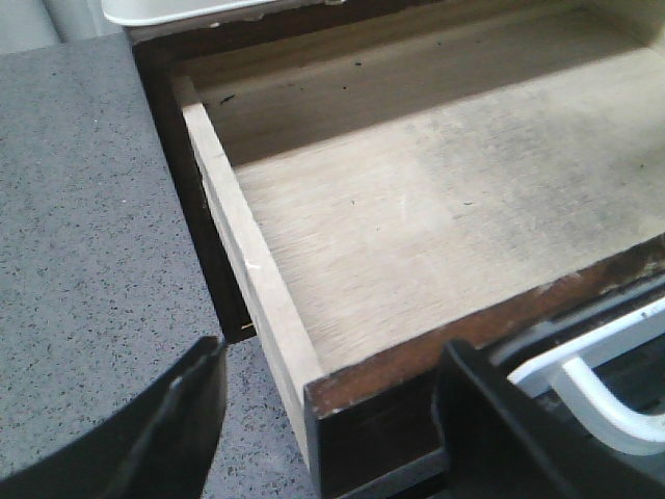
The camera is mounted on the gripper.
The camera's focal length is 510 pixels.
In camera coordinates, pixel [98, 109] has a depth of 0.538 metres.
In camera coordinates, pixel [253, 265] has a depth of 0.169 metres.
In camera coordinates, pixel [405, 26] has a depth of 0.358 metres.
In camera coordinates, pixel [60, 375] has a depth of 0.328 metres.
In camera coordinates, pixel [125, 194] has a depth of 0.445 metres.
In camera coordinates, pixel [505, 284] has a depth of 0.229 metres.
